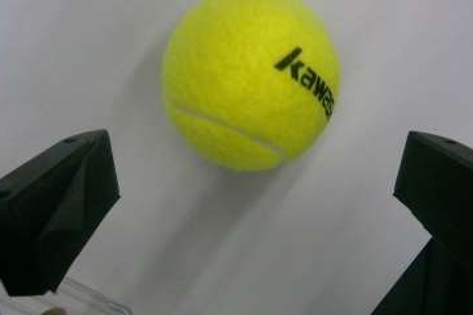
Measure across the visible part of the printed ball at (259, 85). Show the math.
Real span ≈ 6.0 cm
Edge pixels: (163, 85), (338, 85)
Span in pixels = 338 - 163 = 175 px
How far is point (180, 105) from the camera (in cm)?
9.3
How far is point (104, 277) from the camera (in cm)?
15.4
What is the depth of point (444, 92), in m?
0.159
